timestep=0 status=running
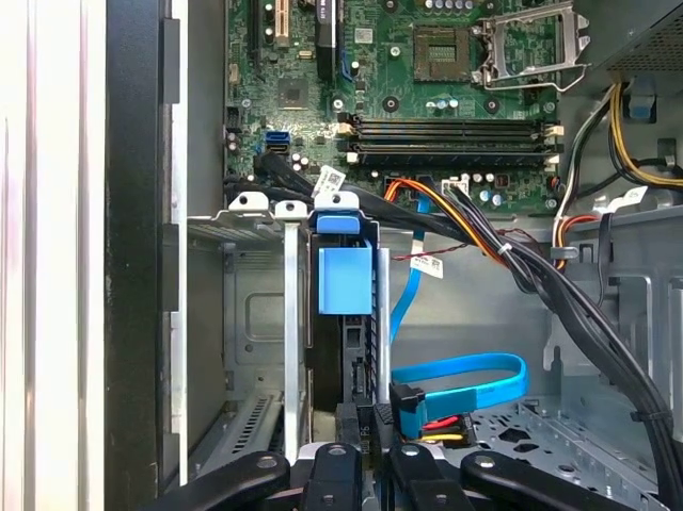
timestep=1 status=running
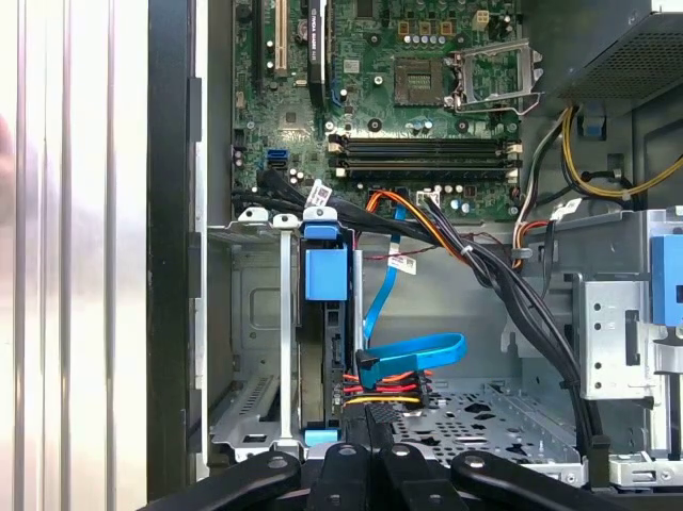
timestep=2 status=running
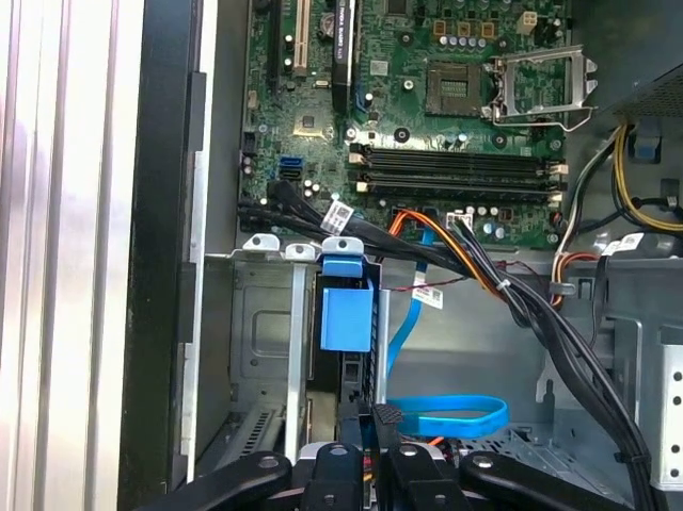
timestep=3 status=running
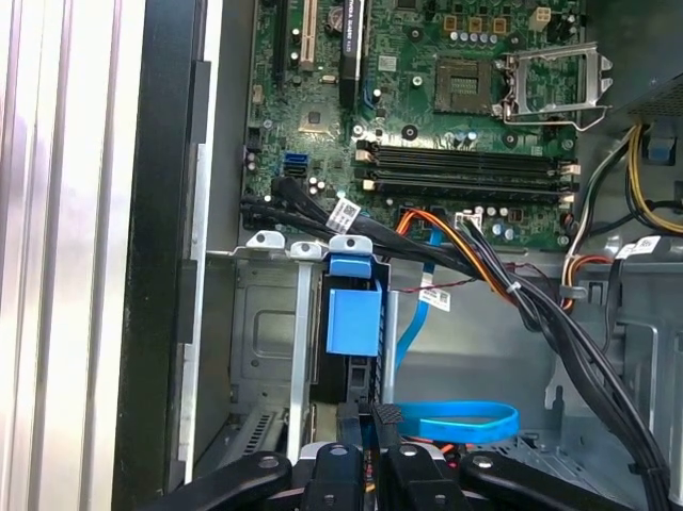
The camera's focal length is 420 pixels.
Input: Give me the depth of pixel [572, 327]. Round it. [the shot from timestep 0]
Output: ~0.21 metres
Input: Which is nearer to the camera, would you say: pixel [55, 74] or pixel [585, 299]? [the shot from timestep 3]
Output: pixel [585, 299]
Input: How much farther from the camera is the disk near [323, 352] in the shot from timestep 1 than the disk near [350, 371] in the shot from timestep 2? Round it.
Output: 0.04 metres
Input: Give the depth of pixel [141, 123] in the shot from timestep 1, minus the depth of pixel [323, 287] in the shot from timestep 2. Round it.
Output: 0.19 metres
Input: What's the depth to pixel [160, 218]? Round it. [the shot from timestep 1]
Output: ~0.20 metres
